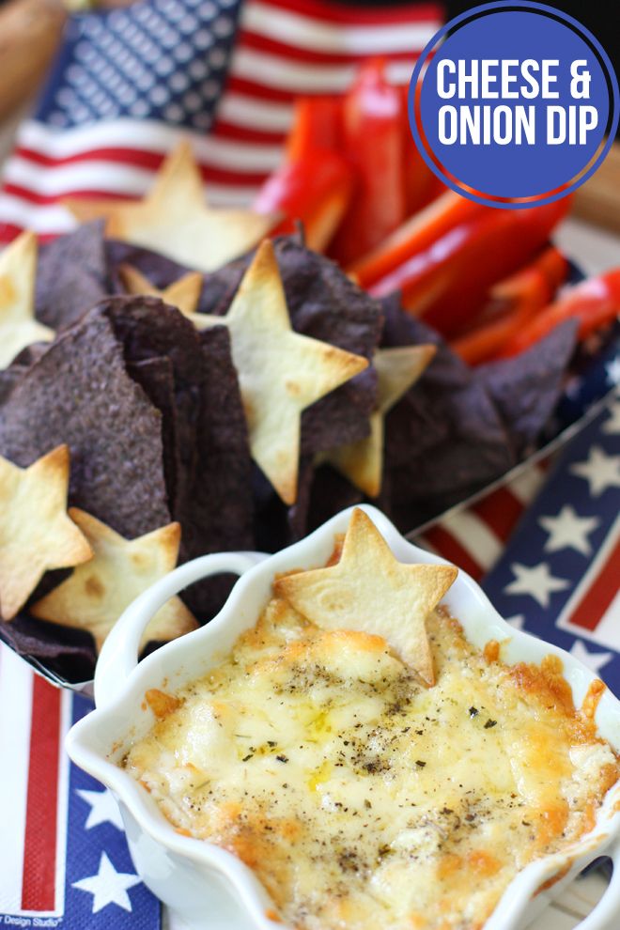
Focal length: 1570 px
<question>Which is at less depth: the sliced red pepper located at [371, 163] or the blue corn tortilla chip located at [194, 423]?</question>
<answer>the blue corn tortilla chip</answer>
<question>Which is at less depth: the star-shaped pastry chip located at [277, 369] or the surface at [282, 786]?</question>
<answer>the surface at [282, 786]</answer>
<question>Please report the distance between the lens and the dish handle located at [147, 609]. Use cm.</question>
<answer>31.9 cm</answer>
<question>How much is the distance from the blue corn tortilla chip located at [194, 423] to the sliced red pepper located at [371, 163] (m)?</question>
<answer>0.131 m</answer>
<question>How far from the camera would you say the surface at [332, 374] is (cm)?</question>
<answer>34.8 cm</answer>
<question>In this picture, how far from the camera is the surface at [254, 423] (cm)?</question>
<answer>35.4 cm</answer>
